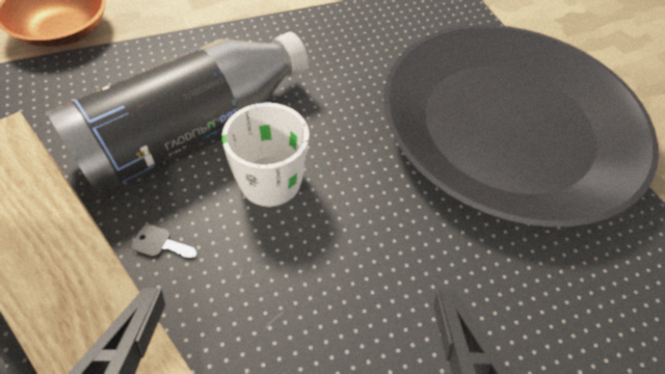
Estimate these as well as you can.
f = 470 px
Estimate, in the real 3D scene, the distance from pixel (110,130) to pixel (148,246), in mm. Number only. 74
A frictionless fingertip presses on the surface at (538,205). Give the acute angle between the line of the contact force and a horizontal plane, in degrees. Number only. 64
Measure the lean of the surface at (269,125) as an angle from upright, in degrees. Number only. 5
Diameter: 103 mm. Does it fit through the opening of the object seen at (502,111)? yes
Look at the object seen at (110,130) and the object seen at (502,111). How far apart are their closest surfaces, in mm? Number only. 60
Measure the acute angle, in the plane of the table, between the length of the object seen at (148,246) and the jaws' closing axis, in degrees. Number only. 17
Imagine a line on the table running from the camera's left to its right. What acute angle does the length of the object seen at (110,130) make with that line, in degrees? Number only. 38
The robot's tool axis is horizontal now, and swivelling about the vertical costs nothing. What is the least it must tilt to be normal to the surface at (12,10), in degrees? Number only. 33
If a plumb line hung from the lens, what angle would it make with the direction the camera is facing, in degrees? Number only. 35
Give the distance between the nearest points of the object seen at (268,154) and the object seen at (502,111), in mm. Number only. 64
